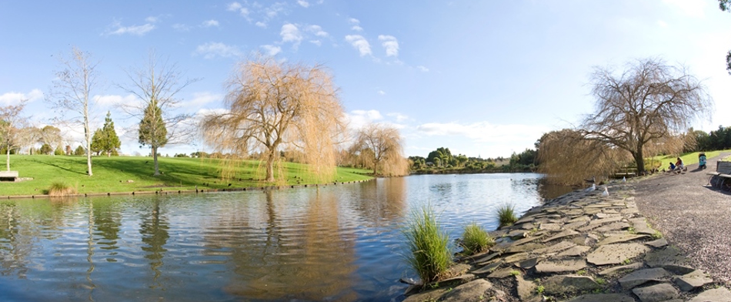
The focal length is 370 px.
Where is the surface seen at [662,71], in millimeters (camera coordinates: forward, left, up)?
(23919, -19000, 5102)

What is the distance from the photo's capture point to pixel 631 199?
10.9 meters

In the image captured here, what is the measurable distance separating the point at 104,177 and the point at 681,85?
3993 cm

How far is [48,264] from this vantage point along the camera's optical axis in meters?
7.09

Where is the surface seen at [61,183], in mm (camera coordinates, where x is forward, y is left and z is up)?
(21830, 17879, -1926)

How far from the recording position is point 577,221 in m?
7.90

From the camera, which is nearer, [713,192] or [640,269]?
[640,269]

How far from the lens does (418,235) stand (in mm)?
5694

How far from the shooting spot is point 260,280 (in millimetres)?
6180

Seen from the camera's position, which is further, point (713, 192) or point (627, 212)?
point (713, 192)

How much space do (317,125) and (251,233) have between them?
1678 centimetres

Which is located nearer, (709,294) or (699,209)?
(709,294)

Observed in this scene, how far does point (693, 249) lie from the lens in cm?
465

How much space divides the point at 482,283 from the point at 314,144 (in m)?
22.0

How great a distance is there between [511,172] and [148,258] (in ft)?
219

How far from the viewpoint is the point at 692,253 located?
4.53m

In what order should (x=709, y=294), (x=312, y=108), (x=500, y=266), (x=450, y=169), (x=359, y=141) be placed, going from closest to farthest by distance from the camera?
(x=709, y=294) → (x=500, y=266) → (x=312, y=108) → (x=359, y=141) → (x=450, y=169)

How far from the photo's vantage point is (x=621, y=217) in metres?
7.60

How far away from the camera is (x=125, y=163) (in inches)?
1359

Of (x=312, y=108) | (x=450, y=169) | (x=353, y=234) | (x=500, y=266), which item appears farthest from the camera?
(x=450, y=169)

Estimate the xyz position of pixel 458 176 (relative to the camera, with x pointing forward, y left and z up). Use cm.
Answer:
(5532, -1375, -383)

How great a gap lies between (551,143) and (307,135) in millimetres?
18815

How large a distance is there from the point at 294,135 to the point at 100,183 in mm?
13472
